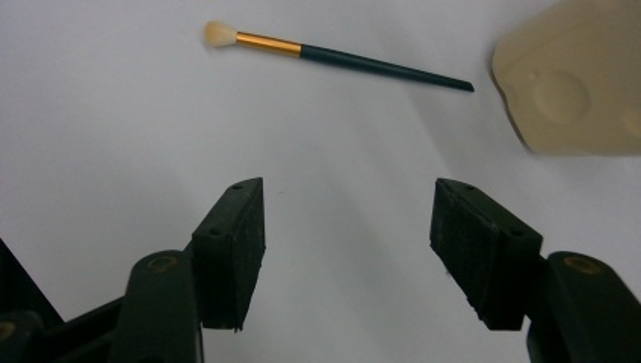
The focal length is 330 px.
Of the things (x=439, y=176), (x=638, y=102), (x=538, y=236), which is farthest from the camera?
(x=439, y=176)

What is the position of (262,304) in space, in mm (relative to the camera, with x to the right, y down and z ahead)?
(-33, 73, 193)

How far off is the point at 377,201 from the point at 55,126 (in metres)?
0.183

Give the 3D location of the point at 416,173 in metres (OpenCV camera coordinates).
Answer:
(0.060, -0.005, 0.202)

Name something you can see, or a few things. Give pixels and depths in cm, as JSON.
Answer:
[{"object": "cup", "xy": [575, 83], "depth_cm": 14.9}, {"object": "brush", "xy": [340, 59], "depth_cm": 18.7}]

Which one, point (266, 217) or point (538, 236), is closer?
point (538, 236)

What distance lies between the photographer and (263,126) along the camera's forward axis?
0.620ft

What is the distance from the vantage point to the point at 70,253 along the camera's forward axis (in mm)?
179

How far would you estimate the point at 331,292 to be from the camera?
198 mm

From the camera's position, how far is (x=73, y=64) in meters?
0.174

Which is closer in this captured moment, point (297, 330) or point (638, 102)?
point (638, 102)

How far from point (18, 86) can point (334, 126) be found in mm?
169

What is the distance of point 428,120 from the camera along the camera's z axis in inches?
7.92

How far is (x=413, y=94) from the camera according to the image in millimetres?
199

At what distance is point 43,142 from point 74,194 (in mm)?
31

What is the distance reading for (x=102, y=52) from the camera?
0.576 feet

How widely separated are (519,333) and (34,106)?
318 mm

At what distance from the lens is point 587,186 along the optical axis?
0.217 meters
